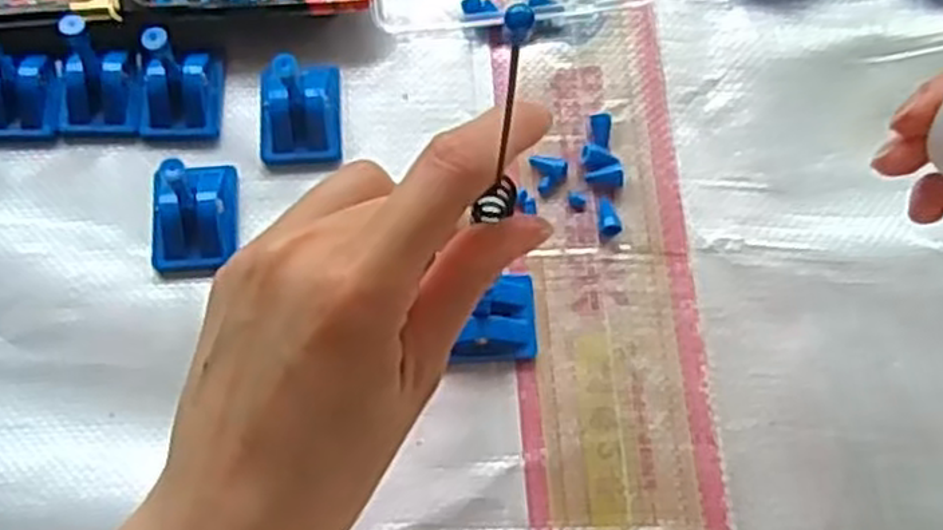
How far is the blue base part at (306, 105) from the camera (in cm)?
40.0
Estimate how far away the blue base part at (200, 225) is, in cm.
38.4
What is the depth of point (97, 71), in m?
0.384
